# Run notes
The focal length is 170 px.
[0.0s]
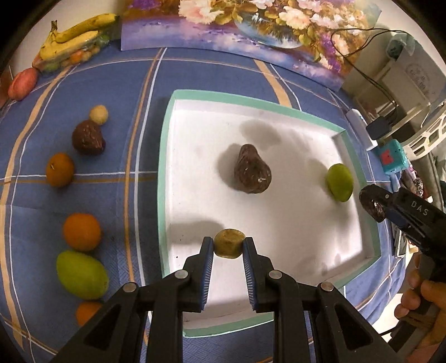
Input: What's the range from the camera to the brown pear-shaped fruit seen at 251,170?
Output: 145 millimetres
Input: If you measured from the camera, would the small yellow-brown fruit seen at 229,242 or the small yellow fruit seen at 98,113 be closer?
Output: the small yellow-brown fruit
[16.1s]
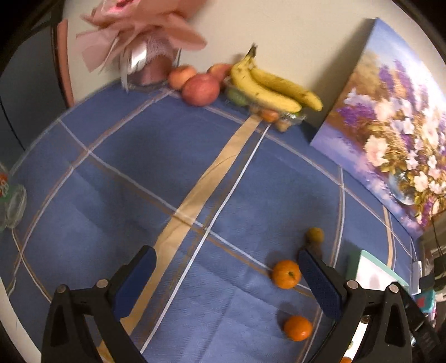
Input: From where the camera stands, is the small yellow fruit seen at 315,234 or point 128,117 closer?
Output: the small yellow fruit seen at 315,234
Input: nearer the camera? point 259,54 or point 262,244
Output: point 262,244
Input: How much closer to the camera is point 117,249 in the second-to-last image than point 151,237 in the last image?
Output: 58 millimetres
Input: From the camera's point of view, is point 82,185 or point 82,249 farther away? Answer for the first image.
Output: point 82,185
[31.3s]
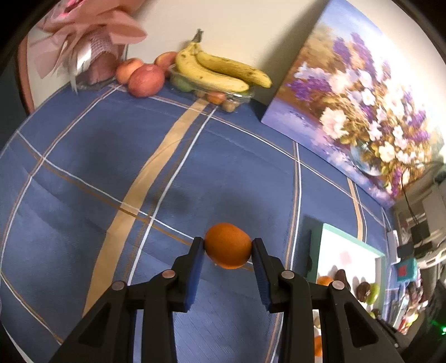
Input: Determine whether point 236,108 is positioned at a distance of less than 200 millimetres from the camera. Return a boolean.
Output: false
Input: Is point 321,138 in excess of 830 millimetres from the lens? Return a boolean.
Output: false
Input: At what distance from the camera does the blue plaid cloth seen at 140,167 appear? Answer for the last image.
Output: 210 millimetres
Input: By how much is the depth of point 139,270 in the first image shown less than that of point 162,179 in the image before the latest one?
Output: 95 millimetres
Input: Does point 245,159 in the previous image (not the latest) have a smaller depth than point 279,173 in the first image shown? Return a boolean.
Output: false
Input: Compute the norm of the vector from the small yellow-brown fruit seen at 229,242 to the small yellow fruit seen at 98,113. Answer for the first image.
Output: 190 millimetres
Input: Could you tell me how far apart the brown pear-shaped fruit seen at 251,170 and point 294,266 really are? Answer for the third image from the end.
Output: 108 millimetres
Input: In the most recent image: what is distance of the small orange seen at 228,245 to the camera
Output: 105 millimetres
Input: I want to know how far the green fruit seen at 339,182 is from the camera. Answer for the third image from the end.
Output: 185 millimetres
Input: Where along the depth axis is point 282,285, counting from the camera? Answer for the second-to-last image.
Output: 168 millimetres
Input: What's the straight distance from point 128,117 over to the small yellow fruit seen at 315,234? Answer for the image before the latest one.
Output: 375 millimetres
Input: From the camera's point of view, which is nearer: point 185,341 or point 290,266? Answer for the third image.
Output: point 185,341
